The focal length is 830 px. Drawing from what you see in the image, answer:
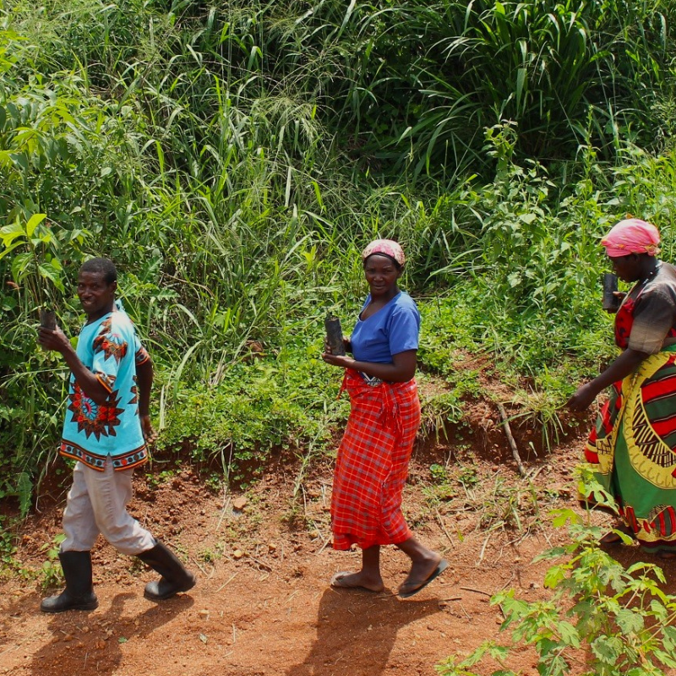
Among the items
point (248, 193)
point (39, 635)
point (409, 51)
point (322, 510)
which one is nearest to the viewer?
point (39, 635)

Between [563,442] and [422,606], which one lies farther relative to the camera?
[563,442]

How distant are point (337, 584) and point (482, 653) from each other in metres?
1.27

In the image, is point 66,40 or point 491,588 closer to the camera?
point 491,588

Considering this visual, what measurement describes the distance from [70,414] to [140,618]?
3.11 ft

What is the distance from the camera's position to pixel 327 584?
3748 mm

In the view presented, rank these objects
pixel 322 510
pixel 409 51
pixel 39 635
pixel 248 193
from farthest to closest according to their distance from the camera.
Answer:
1. pixel 409 51
2. pixel 248 193
3. pixel 322 510
4. pixel 39 635

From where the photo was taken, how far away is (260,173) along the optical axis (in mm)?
5492

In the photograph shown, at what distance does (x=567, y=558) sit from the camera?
145 inches

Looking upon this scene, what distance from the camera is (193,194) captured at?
219 inches

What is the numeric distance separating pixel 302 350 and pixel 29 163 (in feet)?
6.00

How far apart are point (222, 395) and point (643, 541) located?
2.25m

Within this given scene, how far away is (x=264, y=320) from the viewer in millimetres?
5020

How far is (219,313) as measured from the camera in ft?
16.3

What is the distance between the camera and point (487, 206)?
564 cm

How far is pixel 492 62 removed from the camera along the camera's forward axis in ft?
20.3

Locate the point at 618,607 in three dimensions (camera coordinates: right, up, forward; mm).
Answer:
(804, -775, 2369)

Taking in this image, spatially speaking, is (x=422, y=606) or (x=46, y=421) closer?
(x=422, y=606)

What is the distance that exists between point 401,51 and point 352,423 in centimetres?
411

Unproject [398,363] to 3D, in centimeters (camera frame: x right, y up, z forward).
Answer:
(23, -10, 319)

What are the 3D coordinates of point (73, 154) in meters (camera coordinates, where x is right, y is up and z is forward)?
(-1.44, 1.00, 4.47)

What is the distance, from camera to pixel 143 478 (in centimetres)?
428

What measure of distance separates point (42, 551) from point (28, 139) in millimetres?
2006
